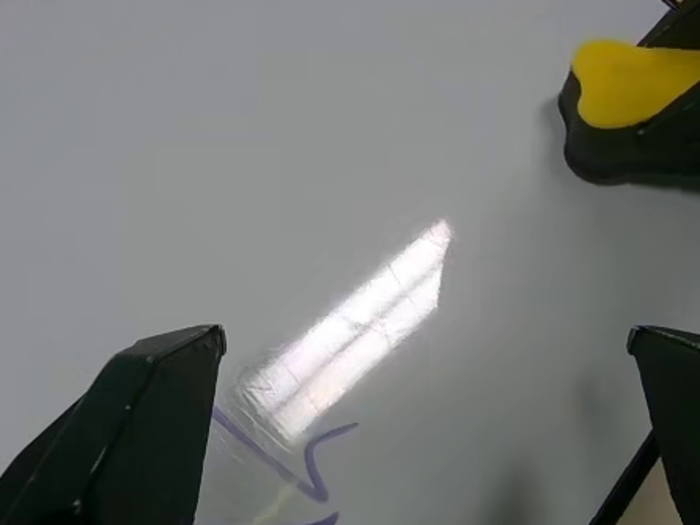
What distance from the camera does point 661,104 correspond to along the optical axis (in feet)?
0.499

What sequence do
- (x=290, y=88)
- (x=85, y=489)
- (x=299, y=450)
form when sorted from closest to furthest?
(x=85, y=489) < (x=299, y=450) < (x=290, y=88)

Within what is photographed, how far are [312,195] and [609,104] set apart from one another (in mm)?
80

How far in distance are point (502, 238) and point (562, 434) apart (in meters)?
0.053

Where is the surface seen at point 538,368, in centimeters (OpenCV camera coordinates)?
(4.5, 2.5, 14.3)

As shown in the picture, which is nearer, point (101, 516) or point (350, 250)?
point (101, 516)

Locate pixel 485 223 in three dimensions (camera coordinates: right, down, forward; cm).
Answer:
(3.6, -1.0, 16.3)

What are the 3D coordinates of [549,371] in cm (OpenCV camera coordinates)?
(4.7, 2.6, 14.2)

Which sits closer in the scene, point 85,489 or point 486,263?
point 85,489

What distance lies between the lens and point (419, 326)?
0.145 metres

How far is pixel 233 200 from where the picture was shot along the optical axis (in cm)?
15.6

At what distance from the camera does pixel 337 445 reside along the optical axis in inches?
5.10

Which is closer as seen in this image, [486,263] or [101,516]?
[101,516]

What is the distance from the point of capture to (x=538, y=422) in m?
0.136

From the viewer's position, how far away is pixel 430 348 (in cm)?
14.3

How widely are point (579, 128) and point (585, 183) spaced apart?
2.1 cm

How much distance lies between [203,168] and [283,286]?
0.038 metres

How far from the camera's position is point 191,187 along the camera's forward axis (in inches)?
6.13

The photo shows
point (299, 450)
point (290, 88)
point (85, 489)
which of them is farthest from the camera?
point (290, 88)

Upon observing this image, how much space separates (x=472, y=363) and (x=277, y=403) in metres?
0.046

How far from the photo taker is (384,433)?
13.2cm

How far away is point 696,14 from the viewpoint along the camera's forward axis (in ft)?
0.506
